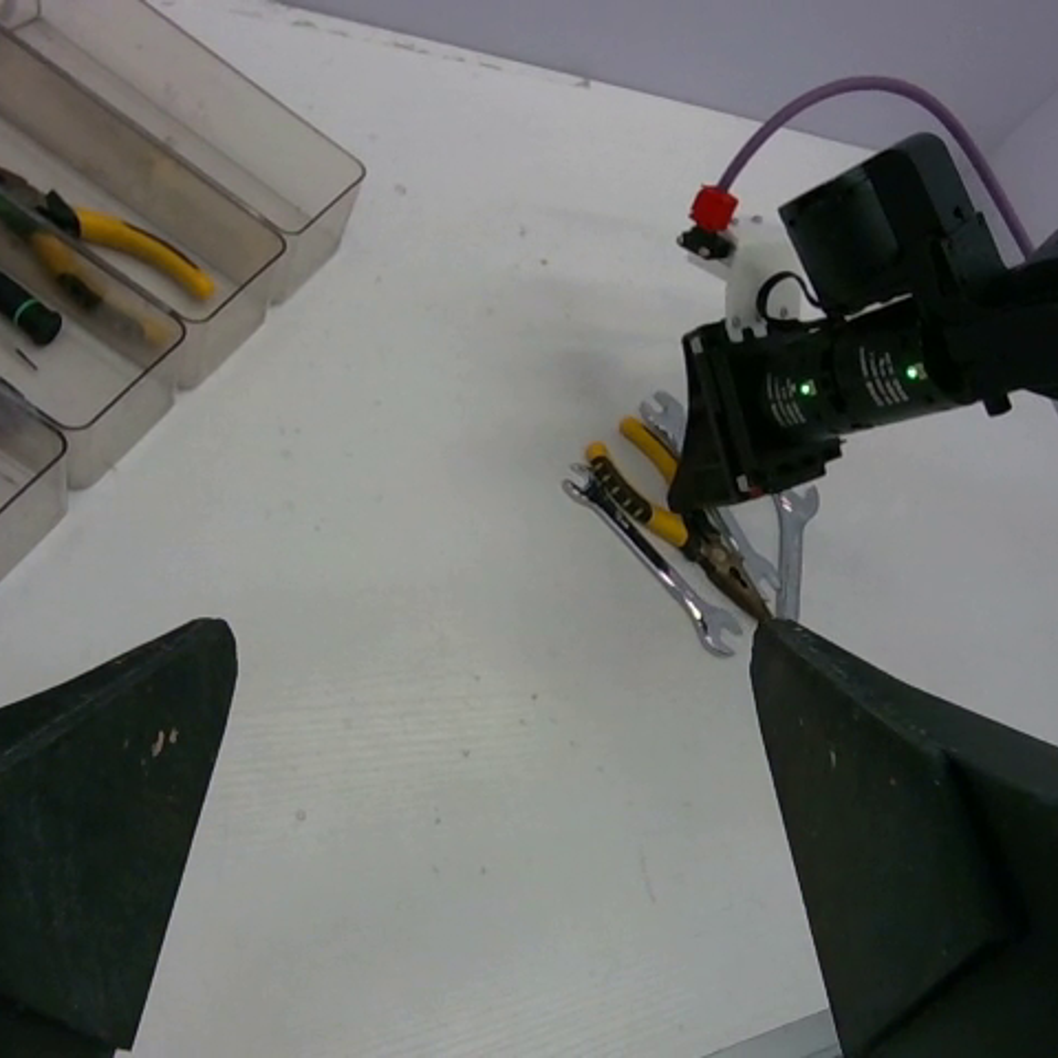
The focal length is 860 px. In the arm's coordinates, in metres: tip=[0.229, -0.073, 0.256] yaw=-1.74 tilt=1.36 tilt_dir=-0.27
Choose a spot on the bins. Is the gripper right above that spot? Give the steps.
Bins: pixel (314, 166)
Spot straight below the gripper: (254, 830)
Error right in the picture ≈ -0.019 m (as if seen from straight overhead; perspective puts the point's pixel right of the landing spot)
Error up in the picture ≈ 0.361 m
Picture right, in the arm's axes = (cos(yaw), sin(yaw)) = (cos(-1.74), sin(-1.74)) = (-0.168, -0.986)
Picture up, in the arm's axes = (-sin(yaw), cos(yaw)) = (0.986, -0.168)
Move = error right * picture right + error up * picture up = -0.019 * (-0.168, -0.986) + 0.361 * (0.986, -0.168) = (0.359, -0.042) m
New position = tip + move = (0.229, -0.073) + (0.359, -0.042) = (0.588, -0.115) m
Distance to move = sqrt(0.359^2 + (-0.042)^2) = 0.361 m
Lined up (within 0.02 m)? 0.361 >= 0.02, so no
